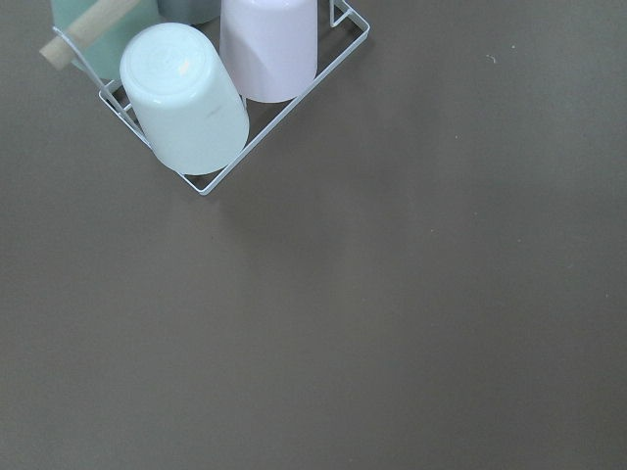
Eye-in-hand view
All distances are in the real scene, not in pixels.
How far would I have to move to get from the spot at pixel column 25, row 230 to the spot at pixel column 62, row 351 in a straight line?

I get 11.1 centimeters.

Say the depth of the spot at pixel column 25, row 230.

Its depth is about 40.0 centimeters.

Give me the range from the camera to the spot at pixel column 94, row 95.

42.0 centimeters or so.

